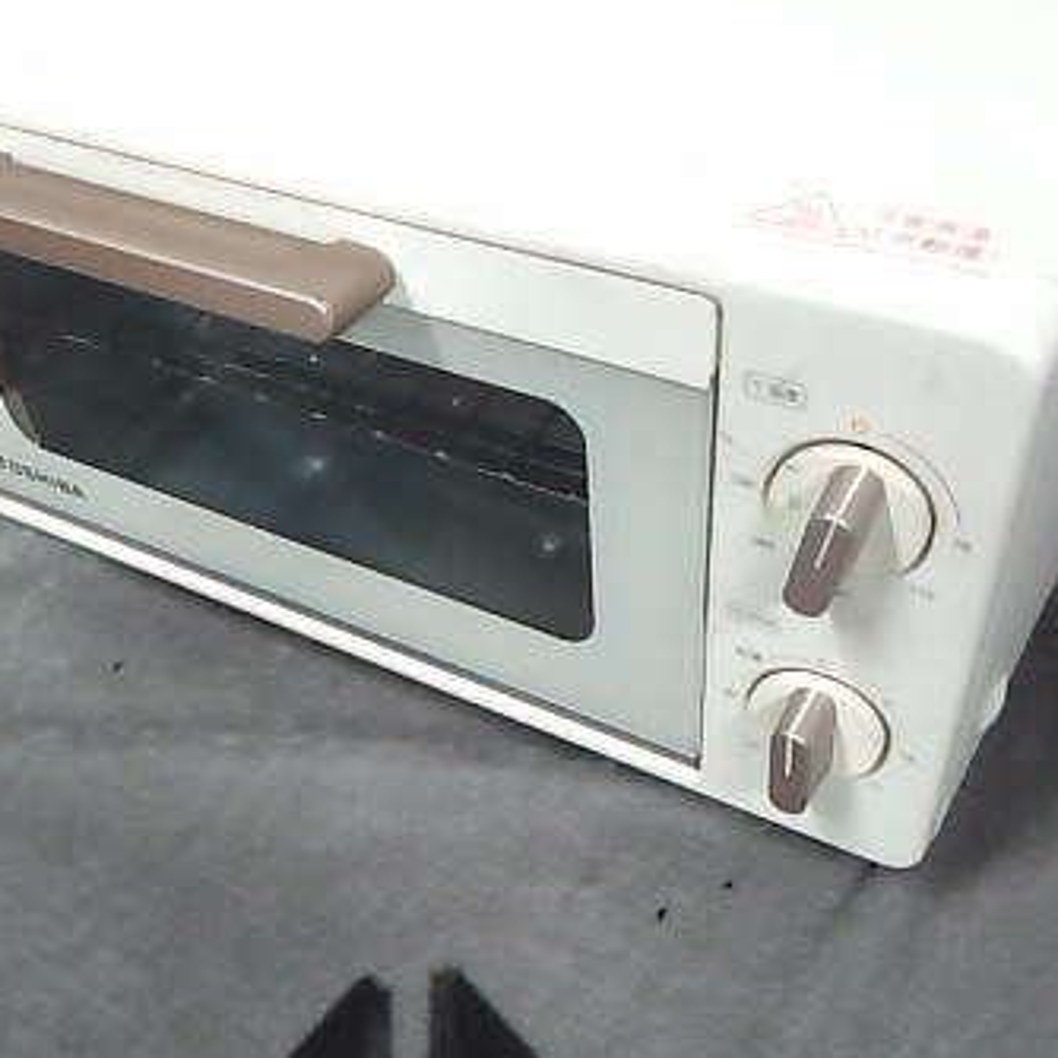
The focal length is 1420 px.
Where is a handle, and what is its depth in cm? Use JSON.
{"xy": [254, 274], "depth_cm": 34.1}
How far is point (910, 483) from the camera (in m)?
0.292
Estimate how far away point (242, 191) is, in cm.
35.2
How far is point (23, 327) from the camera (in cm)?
49.6
